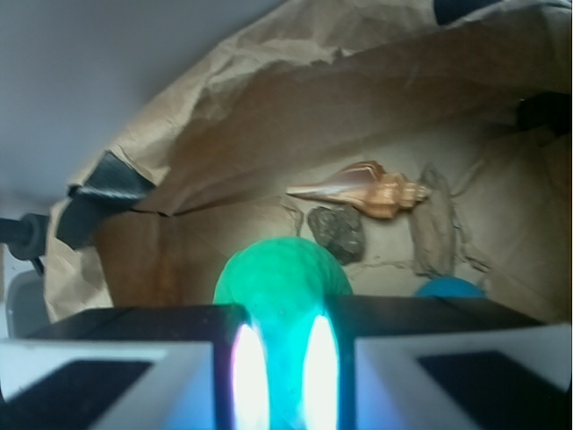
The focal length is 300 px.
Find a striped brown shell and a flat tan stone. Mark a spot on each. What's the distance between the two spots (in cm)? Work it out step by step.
Striped brown shell: at (357, 188), depth ~ 16.9 cm
Flat tan stone: at (433, 230), depth ~ 15.8 cm
Offset in the image plane ~ 4.6 cm
Depth offset = 16.9 - 15.8 = 1.1 cm
Straight-line distance = sqrt(offset in the image plane**2 + depth offset**2) = sqrt(4.6**2 + 1.1**2) = 4.7 cm
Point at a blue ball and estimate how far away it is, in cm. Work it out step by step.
Location: (448, 286)
Opposite edges: (422, 286), (478, 287)
Span in pixels = sqrt((478 - 422)**2 + (287 - 286)**2) = 56 px
Physical span ~ 2.7 cm
Distance = focal length * physical span / span in pixels = 300 * 2.7 / 56 = 14.5 cm
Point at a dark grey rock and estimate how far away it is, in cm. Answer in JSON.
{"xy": [337, 230], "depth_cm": 16.6}
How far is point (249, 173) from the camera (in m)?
0.198
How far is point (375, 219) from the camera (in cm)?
17.9
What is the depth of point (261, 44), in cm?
11.0
